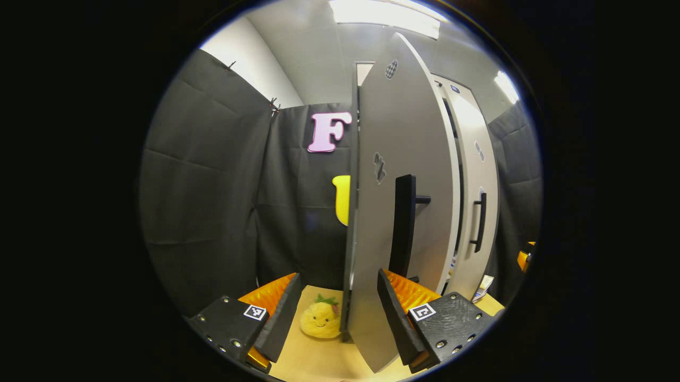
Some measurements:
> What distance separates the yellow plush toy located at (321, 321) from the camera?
46.2cm
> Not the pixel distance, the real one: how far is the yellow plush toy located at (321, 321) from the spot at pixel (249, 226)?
87.4cm
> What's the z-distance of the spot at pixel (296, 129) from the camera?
116.6cm
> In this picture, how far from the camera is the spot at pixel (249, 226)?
106.4cm
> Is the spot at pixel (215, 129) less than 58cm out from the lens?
no
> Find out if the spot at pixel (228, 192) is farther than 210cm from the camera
no
